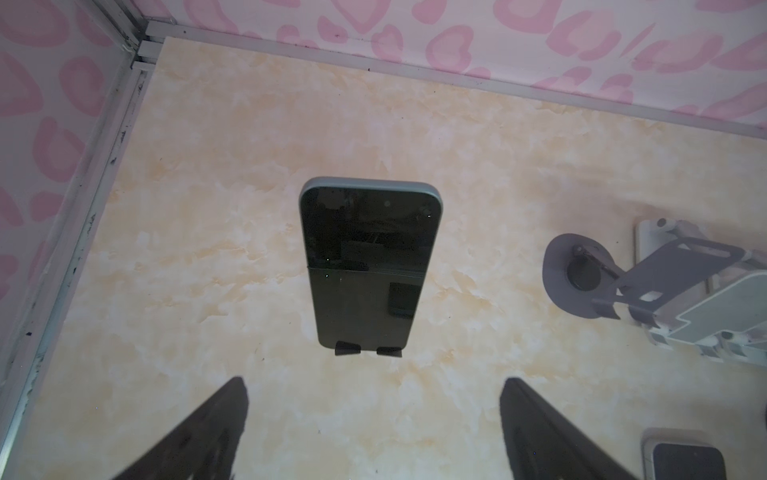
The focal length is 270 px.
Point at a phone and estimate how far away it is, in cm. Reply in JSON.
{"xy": [368, 222], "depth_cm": 13.7}
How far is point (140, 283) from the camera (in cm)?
26.0
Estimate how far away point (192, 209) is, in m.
0.279
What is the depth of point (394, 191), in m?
0.128
